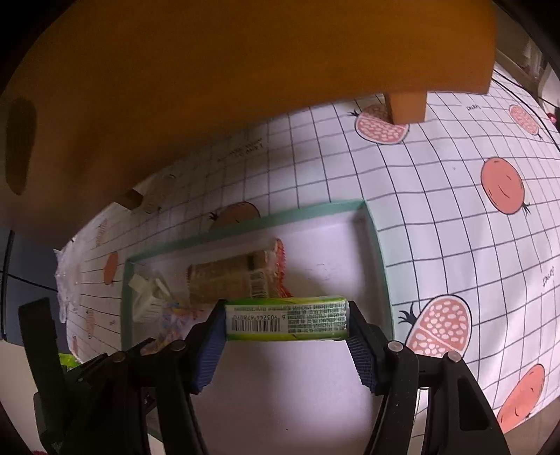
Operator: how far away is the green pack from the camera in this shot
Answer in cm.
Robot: about 10.2 cm
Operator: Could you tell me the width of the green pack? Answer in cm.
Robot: about 2.1 cm
